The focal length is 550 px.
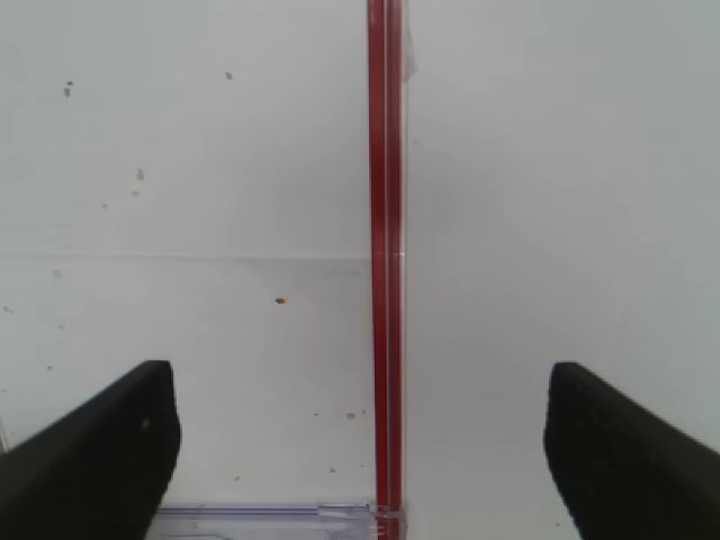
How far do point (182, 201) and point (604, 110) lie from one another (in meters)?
0.145

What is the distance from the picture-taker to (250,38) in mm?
176

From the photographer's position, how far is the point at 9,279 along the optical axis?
0.672 ft

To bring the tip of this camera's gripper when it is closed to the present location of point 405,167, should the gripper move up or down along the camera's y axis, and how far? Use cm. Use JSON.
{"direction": "up", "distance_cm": 6.2}

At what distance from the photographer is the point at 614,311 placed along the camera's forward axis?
20.2 cm

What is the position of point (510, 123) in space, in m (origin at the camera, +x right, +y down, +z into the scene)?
(0.049, -0.043, 0.182)

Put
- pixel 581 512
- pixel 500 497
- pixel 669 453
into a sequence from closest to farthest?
pixel 669 453, pixel 581 512, pixel 500 497

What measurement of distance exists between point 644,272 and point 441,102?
9.5 centimetres

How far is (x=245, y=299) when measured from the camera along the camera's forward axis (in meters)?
0.205

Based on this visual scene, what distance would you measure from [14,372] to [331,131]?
0.517 feet

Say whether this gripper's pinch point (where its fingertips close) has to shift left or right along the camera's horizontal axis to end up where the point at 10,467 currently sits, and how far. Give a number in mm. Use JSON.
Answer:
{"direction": "left", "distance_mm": 49}

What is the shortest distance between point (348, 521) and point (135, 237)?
147mm

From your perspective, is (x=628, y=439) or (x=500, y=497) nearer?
(x=628, y=439)

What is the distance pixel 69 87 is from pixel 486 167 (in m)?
0.141

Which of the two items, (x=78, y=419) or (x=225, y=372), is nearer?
(x=78, y=419)

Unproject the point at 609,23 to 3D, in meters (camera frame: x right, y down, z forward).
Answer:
(0.076, -0.071, 0.172)

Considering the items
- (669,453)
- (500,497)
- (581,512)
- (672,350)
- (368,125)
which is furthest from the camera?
(500,497)

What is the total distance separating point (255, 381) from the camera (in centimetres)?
21.6

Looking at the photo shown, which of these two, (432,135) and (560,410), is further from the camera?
(432,135)

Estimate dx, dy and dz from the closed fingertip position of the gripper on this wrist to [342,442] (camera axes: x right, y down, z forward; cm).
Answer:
(-0.8, 4.4, 10.5)

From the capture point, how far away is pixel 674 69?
0.575 feet

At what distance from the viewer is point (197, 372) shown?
215 millimetres

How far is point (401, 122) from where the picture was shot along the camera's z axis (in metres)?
0.183

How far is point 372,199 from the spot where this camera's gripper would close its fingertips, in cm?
8.9

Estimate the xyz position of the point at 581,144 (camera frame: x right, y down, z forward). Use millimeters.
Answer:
(72, -36, 184)

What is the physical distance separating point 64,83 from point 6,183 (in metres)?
0.043

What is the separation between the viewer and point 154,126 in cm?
18.6
